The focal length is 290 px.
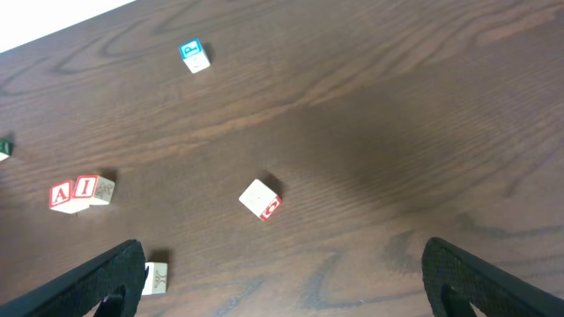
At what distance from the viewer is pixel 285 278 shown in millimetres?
293

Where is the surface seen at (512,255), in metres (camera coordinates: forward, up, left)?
(0.264, -0.092, -0.217)

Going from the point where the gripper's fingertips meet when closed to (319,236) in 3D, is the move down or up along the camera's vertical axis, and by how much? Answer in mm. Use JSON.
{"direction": "down", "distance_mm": 49}

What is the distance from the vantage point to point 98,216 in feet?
1.189

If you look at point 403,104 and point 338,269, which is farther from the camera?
point 403,104

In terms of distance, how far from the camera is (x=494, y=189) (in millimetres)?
288

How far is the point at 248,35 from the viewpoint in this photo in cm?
43.7

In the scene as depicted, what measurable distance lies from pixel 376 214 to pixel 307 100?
6.47 inches

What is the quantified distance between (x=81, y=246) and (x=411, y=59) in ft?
1.568

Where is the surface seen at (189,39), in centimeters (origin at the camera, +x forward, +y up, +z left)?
(45.9, 19.1, 14.6)

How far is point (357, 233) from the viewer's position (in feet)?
0.975

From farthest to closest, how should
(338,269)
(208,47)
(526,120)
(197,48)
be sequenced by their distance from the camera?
(208,47), (197,48), (526,120), (338,269)

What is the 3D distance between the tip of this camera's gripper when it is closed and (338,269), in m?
0.217

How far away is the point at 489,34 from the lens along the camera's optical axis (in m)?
0.359

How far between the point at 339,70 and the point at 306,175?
0.498 feet

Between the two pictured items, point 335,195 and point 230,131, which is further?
point 230,131

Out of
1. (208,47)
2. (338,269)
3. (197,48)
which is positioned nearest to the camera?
(338,269)

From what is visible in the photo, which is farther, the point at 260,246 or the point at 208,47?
the point at 208,47

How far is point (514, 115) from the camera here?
0.313 m

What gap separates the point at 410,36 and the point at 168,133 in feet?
1.152

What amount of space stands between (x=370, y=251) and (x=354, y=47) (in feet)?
0.874

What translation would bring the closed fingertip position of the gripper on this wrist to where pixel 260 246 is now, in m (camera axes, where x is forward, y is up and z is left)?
(0.216, -0.062, 0.020)

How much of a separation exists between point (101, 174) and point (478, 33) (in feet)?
1.737

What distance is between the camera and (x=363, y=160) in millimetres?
326

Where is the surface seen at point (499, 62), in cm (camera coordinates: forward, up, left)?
(34.2, 11.5, -26.5)

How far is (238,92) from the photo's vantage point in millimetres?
397

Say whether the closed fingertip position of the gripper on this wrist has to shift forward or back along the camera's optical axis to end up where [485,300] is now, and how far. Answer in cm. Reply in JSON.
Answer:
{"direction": "back", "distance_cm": 3.2}
